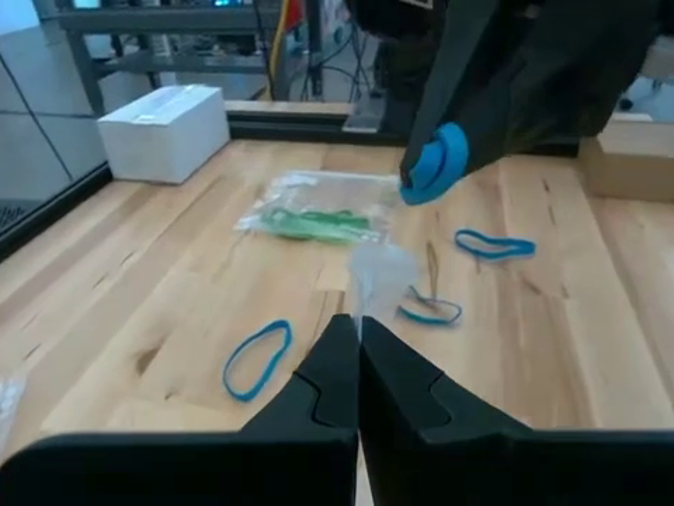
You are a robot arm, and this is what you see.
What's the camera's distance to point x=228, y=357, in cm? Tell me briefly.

From the lens, point x=228, y=357 is about 33.9 centimetres away.

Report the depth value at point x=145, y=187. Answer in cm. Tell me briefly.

In this image, the depth of point x=145, y=187 is roughly 57.5 centimetres.

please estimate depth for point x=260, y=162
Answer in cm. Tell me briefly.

In camera coordinates, point x=260, y=162 has a depth of 63.0 centimetres.

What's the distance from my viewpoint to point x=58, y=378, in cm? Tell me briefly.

The camera is separated from point x=58, y=378 by 32.2 centimetres.

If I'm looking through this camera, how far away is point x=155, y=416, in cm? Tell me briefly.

Point x=155, y=416 is at a depth of 29.6 centimetres.

